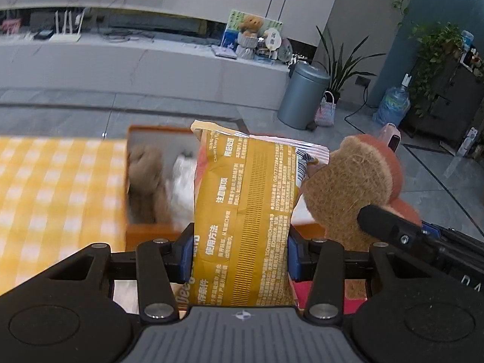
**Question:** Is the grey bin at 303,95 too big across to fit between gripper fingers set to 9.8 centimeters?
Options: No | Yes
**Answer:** Yes

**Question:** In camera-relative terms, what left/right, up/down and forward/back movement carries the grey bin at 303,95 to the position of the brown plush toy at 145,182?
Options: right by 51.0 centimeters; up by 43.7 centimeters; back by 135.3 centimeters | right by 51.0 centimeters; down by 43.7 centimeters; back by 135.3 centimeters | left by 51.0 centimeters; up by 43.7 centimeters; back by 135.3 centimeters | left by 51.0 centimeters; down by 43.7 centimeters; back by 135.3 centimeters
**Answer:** left by 51.0 centimeters; down by 43.7 centimeters; back by 135.3 centimeters

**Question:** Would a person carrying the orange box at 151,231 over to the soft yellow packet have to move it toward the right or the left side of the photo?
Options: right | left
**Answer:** right

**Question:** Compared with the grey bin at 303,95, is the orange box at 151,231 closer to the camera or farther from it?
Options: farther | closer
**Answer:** closer

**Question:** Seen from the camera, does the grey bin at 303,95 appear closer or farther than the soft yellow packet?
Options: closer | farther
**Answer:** farther

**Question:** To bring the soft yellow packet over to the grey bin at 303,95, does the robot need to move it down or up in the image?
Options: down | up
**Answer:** up

